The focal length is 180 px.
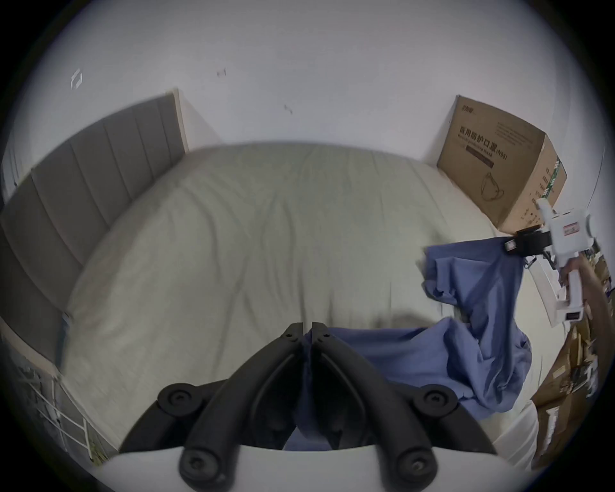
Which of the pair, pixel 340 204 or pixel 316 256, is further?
pixel 340 204

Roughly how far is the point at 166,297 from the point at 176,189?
41.3cm

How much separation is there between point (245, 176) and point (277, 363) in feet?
1.88

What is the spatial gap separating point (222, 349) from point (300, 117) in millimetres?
952

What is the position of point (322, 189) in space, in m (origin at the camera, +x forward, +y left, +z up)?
(0.496, -0.042, 0.161)

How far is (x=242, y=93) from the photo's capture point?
0.64 metres

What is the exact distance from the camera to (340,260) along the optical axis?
32.8cm

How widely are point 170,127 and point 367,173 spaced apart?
3.072 ft

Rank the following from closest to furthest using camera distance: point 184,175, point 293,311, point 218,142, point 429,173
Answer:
1. point 293,311
2. point 184,175
3. point 429,173
4. point 218,142

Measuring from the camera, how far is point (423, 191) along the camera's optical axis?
56.6cm

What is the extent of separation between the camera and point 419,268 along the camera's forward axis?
1.067ft

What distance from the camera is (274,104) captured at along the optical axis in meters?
0.70

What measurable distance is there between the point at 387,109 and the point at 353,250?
841mm

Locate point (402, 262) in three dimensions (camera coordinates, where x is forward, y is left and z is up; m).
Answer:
(0.334, -0.190, -0.031)

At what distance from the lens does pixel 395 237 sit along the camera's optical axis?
1.248 feet

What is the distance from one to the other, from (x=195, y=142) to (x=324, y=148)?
725 millimetres

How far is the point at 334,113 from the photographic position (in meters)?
0.73

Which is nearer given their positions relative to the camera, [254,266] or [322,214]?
[254,266]

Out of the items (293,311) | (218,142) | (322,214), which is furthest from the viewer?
(218,142)

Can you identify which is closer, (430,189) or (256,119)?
(430,189)

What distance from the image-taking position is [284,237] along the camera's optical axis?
1.182 ft

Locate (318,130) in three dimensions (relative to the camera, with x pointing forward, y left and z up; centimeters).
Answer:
(80.2, -5.6, 58.9)

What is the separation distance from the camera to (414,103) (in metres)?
0.64
